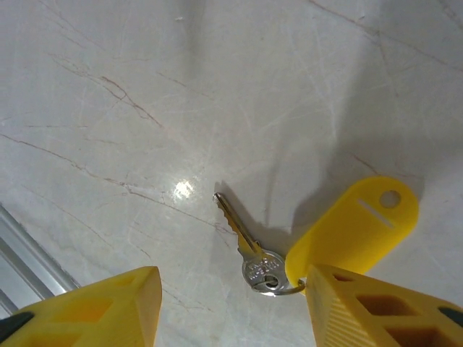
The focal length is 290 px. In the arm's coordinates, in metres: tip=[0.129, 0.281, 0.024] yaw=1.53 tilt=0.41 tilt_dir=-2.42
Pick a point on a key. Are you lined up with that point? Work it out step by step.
Key: pixel (244, 244)
Spot straight below the gripper: (243, 262)
Error right in the image ≈ 0.000 m
Error up in the image ≈ 0.007 m
Image right, in the arm's axes = (cos(yaw), sin(yaw)) = (cos(1.53), sin(1.53)) = (0.041, 0.999)
Image up, in the arm's axes = (-sin(yaw), cos(yaw)) = (-0.999, 0.041)
Move = error right × image right + error up × image up = 0.000 × (0.041, 0.999) + 0.007 × (-0.999, 0.041) = (-0.007, 0.000) m
Goal = tip + move = (0.129, 0.281) + (-0.007, 0.000) = (0.122, 0.281) m
Distance to move = √((-0.007)² + 0.000²) = 0.007 m
Lined up (within 0.02 m)? 0.007 < 0.02, so yes
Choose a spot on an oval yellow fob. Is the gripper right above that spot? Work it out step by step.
Oval yellow fob: pixel (358, 220)
Spot straight below the gripper: (243, 262)
Error right in the image ≈ 0.037 m
Error up in the image ≈ 0.022 m
Image right, in the arm's axes = (cos(yaw), sin(yaw)) = (cos(1.53), sin(1.53)) = (0.041, 0.999)
Image up, in the arm's axes = (-sin(yaw), cos(yaw)) = (-0.999, 0.041)
Move = error right × image right + error up × image up = 0.037 × (0.041, 0.999) + 0.022 × (-0.999, 0.041) = (-0.020, 0.038) m
Goal = tip + move = (0.129, 0.281) + (-0.020, 0.038) = (0.109, 0.319) m
Distance to move = √((-0.020)² + 0.038²) = 0.043 m
Lined up (within 0.02 m)? 0.043 ≥ 0.02, so no
